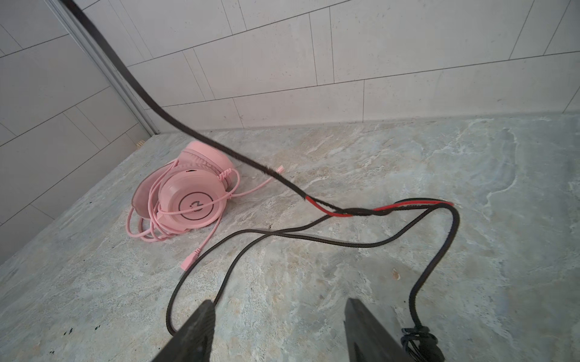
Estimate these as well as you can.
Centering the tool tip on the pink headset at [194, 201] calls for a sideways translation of 12.8 cm left.
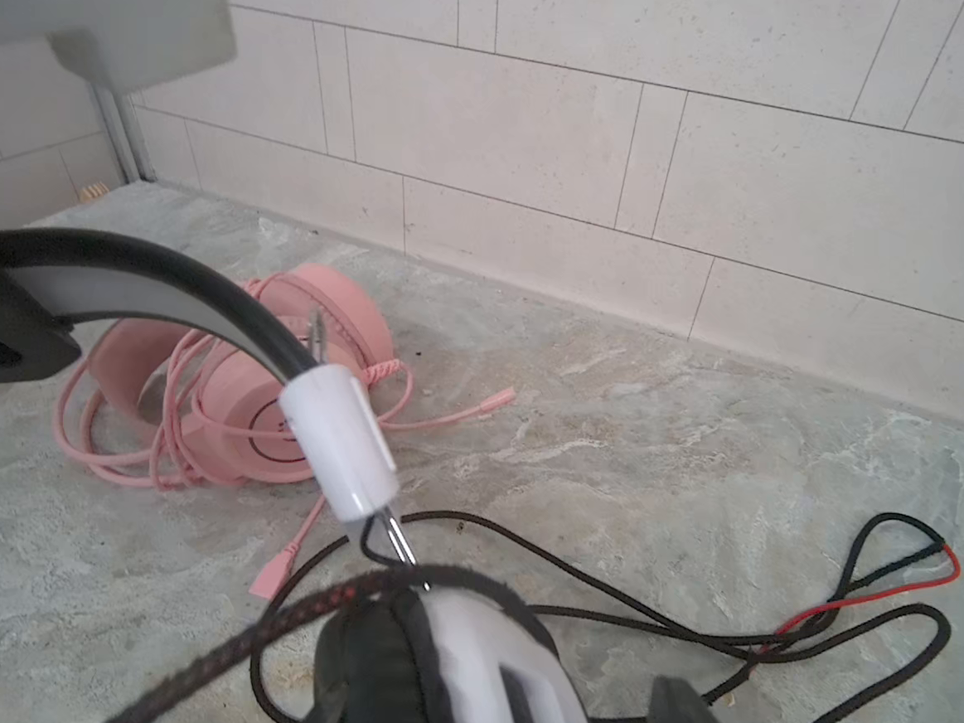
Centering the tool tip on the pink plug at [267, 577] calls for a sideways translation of 13.6 cm left.
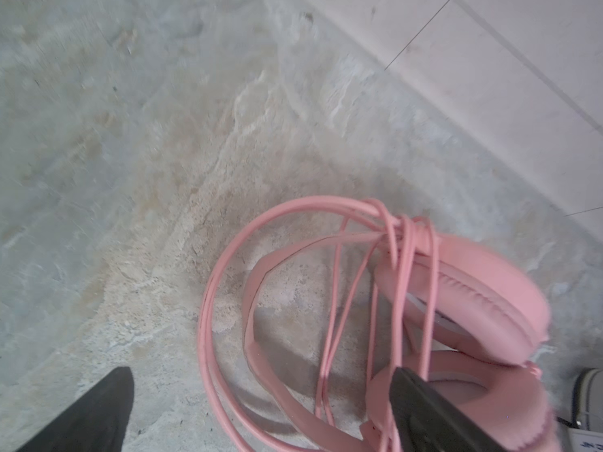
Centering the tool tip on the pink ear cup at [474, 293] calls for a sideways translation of 12.7 cm right.
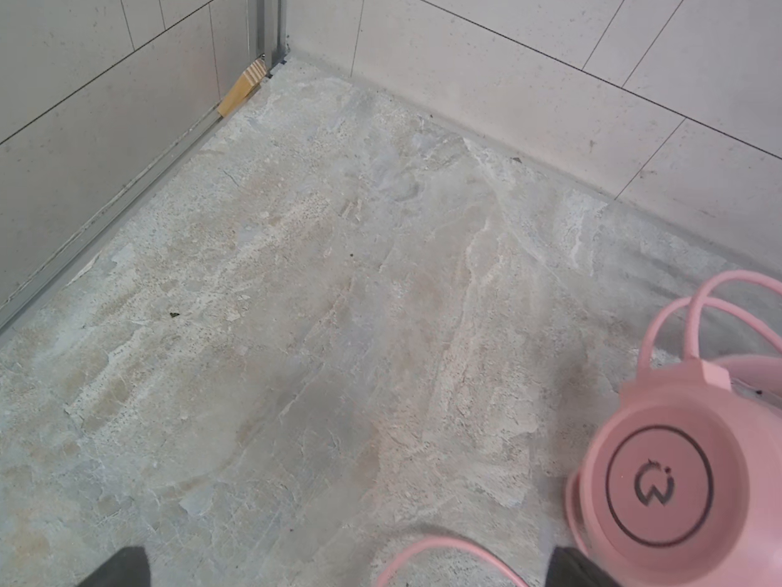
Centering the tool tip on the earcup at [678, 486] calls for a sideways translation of 14.5 cm right.
